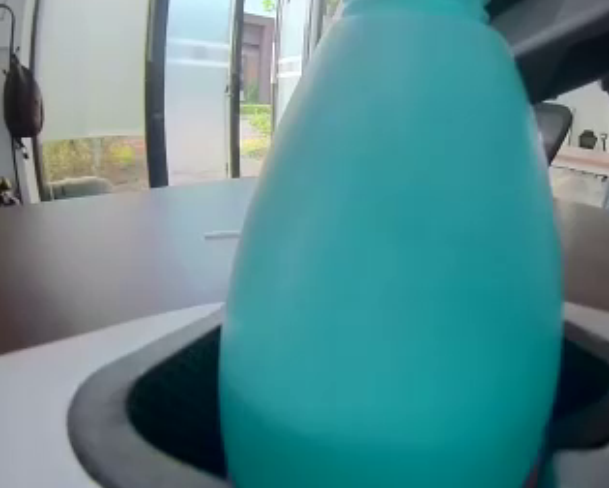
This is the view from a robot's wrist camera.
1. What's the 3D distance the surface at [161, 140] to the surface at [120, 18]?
1035 millimeters
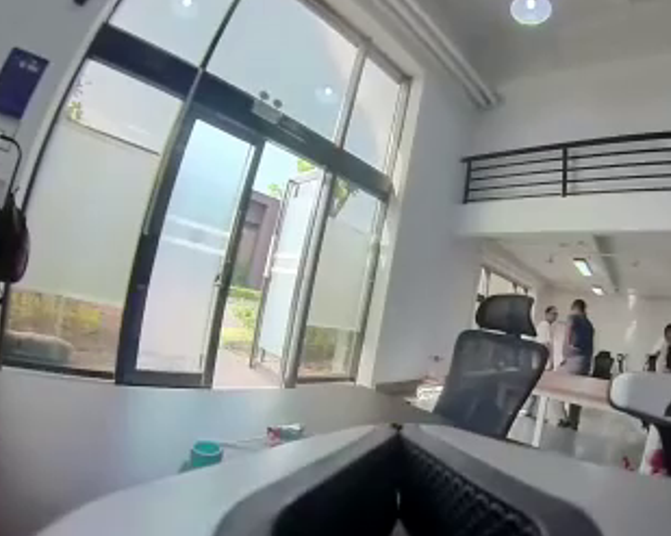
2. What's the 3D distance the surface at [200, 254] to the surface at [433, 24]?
3774 millimeters
